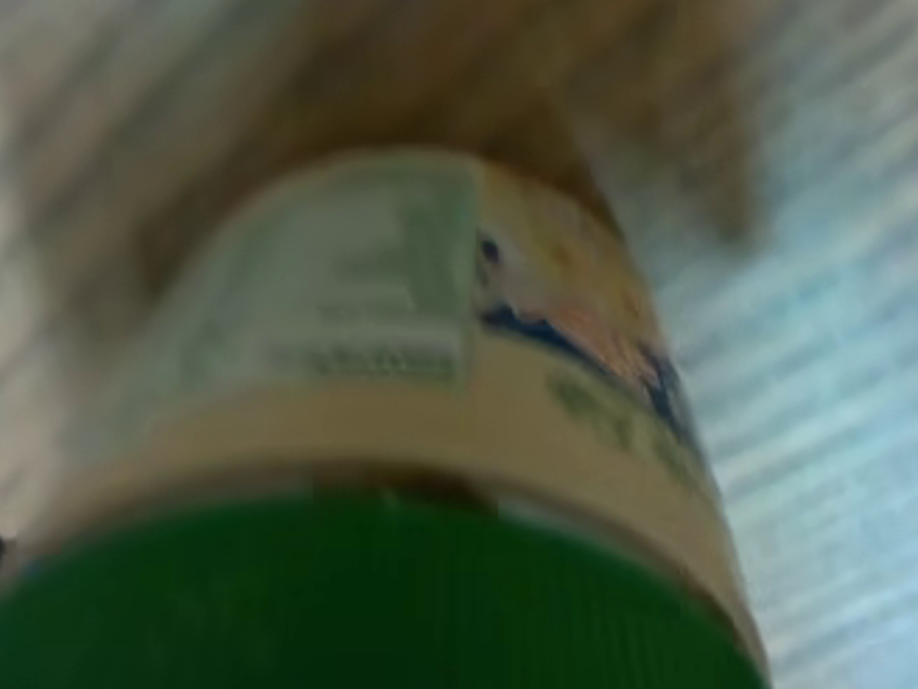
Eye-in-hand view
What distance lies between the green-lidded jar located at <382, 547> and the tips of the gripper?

4.4 cm from the fingertips.

